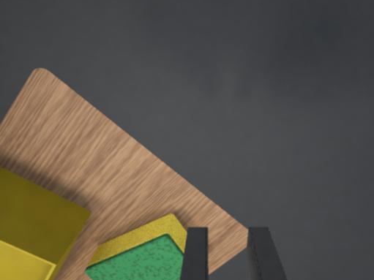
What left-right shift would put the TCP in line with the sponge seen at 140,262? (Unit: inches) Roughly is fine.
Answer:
That's 3 in left.
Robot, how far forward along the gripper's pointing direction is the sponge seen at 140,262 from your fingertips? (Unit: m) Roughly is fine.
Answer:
About 0.10 m, forward only.
